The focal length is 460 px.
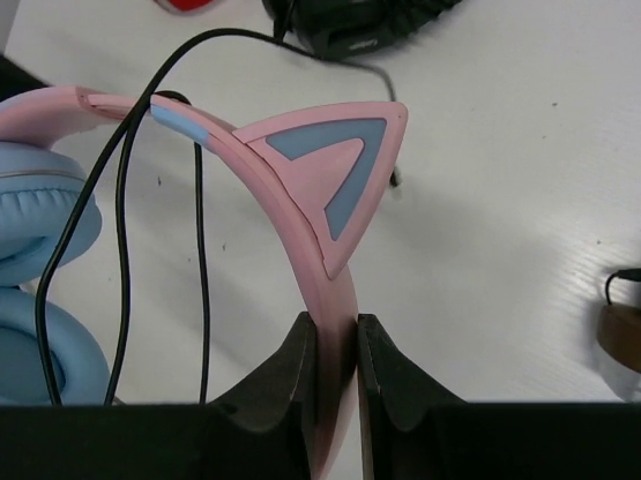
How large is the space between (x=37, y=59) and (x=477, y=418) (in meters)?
0.69

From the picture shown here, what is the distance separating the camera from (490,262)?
1.095 feet

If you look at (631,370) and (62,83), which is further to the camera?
(62,83)

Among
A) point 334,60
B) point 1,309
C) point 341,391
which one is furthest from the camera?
point 334,60

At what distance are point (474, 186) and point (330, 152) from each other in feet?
0.80

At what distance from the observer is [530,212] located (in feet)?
1.06

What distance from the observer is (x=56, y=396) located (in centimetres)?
18.3

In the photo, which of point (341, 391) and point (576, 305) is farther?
point (576, 305)

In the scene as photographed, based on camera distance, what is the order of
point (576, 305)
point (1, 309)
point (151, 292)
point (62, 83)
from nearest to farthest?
point (1, 309)
point (576, 305)
point (151, 292)
point (62, 83)

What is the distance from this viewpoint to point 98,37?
20.82 inches

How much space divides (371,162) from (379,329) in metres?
0.05

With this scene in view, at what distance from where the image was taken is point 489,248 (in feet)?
1.10

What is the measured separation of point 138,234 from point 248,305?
0.511 feet

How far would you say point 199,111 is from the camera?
14.1 centimetres

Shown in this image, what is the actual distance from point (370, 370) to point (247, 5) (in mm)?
438

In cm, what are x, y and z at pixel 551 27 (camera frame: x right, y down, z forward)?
(16.9, -15.6, 32.5)

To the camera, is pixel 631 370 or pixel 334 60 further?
pixel 334 60

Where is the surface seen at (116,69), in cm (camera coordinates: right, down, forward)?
(-22.4, -18.7, 51.5)

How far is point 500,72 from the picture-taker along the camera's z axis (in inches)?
13.33

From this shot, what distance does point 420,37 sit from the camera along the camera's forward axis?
1.204 ft

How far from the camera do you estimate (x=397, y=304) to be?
36.3 cm

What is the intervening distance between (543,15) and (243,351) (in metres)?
0.37

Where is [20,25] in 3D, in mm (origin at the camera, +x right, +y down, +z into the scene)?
(-373, -266, 591)
